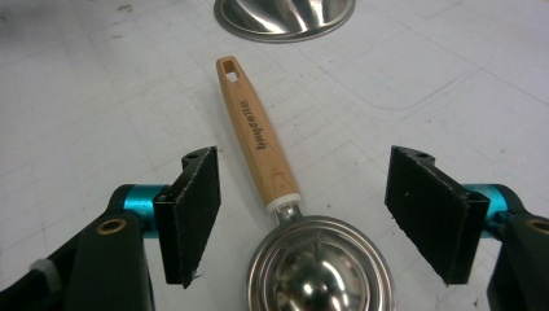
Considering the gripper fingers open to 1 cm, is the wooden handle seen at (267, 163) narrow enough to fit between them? No.
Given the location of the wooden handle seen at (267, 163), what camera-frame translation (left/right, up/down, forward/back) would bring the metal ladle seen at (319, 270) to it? 2.6 cm to the left, then 5.1 cm up, then 2.2 cm forward.
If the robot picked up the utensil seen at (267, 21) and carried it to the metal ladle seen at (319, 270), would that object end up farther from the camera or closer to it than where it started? Closer.
